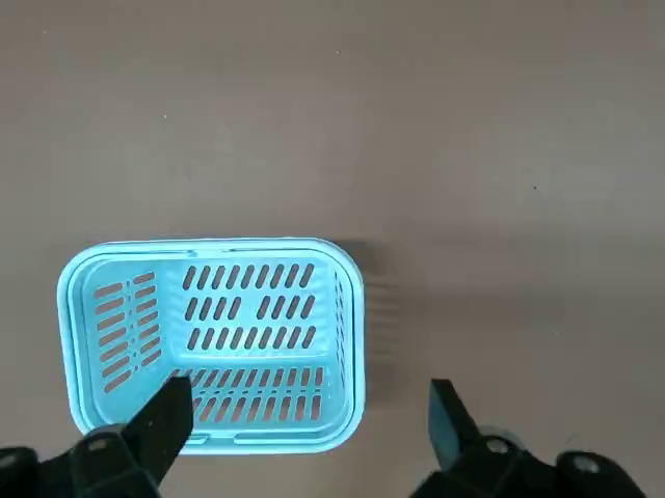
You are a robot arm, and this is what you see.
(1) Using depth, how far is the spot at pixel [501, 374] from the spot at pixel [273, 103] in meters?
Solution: 0.522
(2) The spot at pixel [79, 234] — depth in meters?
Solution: 0.595
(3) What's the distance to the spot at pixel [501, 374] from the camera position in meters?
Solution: 0.609
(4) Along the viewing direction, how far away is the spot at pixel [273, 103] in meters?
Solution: 0.564
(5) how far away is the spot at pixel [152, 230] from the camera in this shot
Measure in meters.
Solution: 0.592
